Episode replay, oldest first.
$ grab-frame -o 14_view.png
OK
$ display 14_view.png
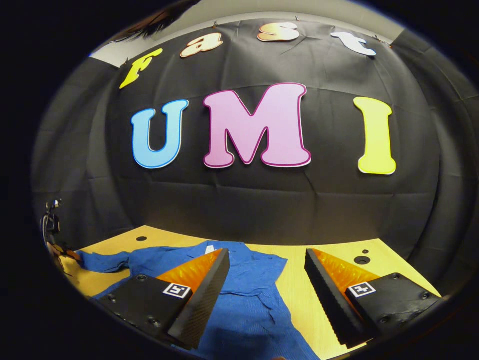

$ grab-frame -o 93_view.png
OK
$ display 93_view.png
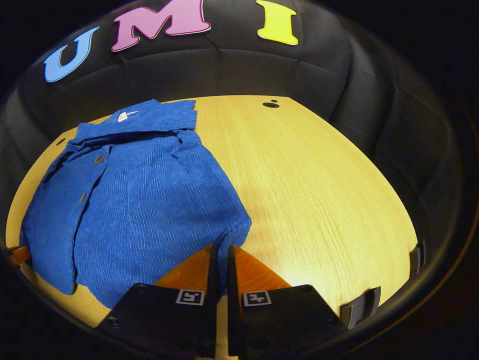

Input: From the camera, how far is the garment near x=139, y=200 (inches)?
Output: 7.1 inches from the camera.
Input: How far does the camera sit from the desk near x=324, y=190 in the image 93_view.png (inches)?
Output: That's 8.7 inches.
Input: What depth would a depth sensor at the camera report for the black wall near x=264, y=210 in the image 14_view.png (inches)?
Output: I'd say 20.2 inches.
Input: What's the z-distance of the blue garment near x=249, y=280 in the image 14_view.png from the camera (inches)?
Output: The depth is 13.1 inches.
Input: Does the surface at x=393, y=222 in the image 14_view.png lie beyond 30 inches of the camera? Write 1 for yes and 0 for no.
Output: 0
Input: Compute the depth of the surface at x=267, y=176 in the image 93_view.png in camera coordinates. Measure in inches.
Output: That's 9.3 inches.
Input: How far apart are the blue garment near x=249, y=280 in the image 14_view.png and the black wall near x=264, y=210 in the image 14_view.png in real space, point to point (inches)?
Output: Looks like 10.3 inches.
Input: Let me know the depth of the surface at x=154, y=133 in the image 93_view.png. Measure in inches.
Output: Around 11.1 inches.
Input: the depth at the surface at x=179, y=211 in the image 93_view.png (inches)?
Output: Around 6.9 inches.
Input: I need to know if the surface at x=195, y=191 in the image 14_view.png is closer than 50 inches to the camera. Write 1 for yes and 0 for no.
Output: 1
